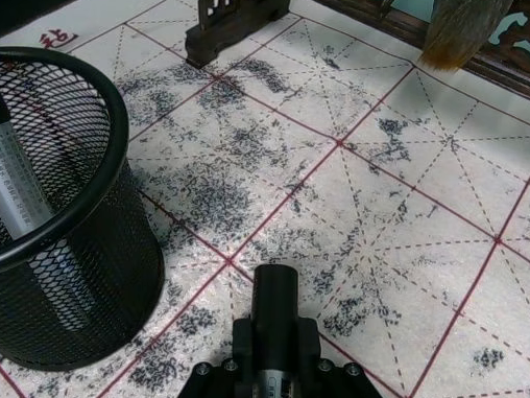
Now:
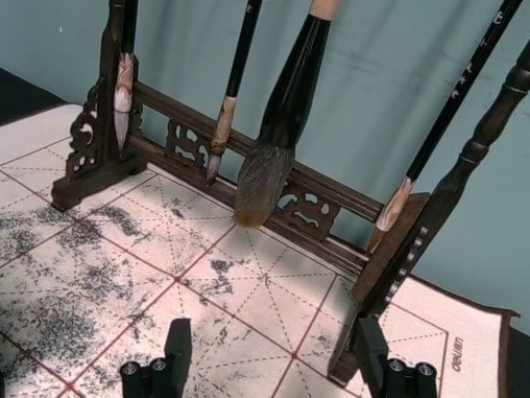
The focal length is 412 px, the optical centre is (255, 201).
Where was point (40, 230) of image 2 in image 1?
[178, 89]
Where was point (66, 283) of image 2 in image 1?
[212, 148]
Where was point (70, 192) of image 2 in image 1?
[205, 44]
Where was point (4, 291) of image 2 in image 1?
[150, 158]
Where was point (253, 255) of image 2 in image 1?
[432, 113]
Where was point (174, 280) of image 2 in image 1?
[336, 144]
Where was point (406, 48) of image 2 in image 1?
out of view
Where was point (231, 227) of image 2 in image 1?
[401, 78]
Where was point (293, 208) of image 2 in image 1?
[516, 36]
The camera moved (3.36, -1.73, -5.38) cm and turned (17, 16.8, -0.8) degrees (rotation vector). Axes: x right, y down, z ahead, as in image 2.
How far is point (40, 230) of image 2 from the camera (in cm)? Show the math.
Match in image 1: (178, 89)
Lens distortion: small
Corrected for the turn = (178, 89) rotated by (-17, -16.8, 0.8) degrees = (47, 208)
Parallax in y = 208 - 230 = -22 px
Pixels from centre = 208 - 201 = 7 px
Depth = (focal length × move down - pixels from centre × move ahead) / parallax = (412 × (-1.73) - 7 × (-5.38)) / (-22) = (-712.76 - (-37.66)) / (-22) = -675.1 / (-22) = 30.7 cm
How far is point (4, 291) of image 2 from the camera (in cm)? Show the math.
Match in image 1: (150, 158)
Lens distortion: small
Corrected for the turn = (150, 158) rotated by (-17, -16.8, 0.8) degrees = (3, 282)
Parallax in y = 282 - 291 = -9 px, too small to triangulate
Depth ≈ 26.0 cm
